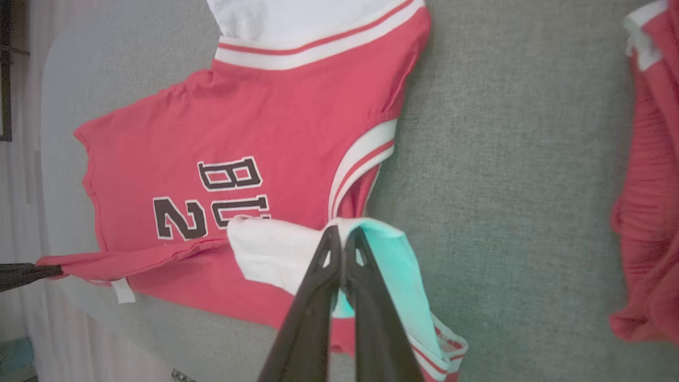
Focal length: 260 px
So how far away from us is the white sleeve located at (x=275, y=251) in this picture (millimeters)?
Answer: The camera is 153mm from the white sleeve located at (x=275, y=251).
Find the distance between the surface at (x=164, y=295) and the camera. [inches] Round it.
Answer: 11in.
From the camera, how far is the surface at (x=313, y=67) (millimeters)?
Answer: Around 175mm.
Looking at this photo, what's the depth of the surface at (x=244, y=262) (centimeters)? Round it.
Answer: Somewhere near 17cm.
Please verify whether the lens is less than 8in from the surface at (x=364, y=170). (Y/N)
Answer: Y.
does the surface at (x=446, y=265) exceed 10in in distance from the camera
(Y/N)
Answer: N.
